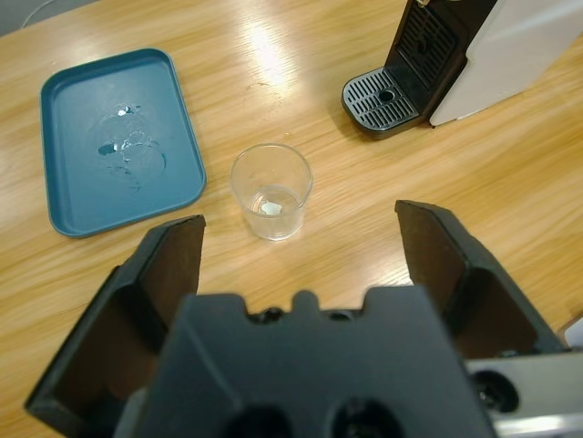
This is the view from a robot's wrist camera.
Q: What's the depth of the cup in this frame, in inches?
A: 12.6 inches
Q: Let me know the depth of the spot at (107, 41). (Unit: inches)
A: 14.6 inches
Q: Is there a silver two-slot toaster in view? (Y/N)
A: N
